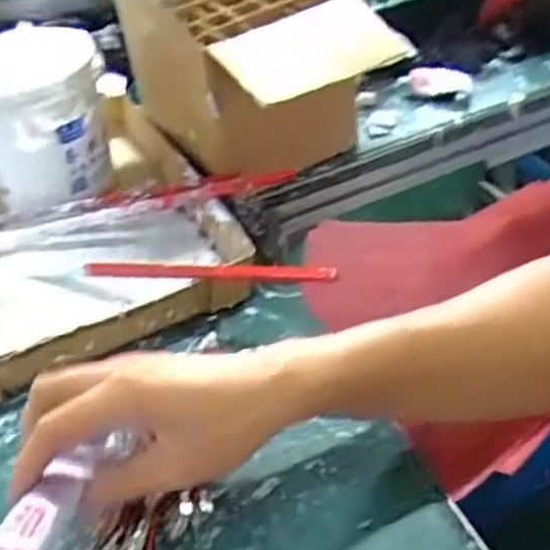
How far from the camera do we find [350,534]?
0.406 metres

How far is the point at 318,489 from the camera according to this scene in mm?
428

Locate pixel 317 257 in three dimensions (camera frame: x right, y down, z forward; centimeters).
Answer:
(6.1, -2.5, 107.0)

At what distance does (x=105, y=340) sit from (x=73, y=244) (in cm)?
13.6

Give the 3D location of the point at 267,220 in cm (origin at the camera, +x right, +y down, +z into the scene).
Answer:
(-0.6, -4.9, 66.7)

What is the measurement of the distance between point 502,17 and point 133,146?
392 mm

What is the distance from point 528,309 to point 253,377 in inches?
6.46

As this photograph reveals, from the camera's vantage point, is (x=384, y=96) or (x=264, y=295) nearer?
(x=264, y=295)

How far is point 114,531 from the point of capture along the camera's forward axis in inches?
16.03

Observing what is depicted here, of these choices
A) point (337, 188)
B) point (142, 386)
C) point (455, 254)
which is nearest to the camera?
point (142, 386)

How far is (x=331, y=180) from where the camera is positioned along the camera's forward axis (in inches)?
26.21

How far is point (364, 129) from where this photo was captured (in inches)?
26.86

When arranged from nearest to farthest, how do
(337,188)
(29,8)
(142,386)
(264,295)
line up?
(142,386) → (264,295) → (337,188) → (29,8)

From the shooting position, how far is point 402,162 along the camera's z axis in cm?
68.8

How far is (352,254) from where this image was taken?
42.64 inches

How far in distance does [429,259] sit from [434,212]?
0.280 metres

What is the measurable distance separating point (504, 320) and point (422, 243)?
0.712 m

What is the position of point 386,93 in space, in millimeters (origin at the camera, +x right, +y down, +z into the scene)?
(107, -175, 720)

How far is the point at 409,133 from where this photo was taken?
67.8 cm

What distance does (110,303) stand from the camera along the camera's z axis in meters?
0.568

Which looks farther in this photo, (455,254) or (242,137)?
(455,254)

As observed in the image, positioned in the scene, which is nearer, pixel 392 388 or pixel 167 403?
pixel 167 403

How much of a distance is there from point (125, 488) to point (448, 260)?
2.697ft
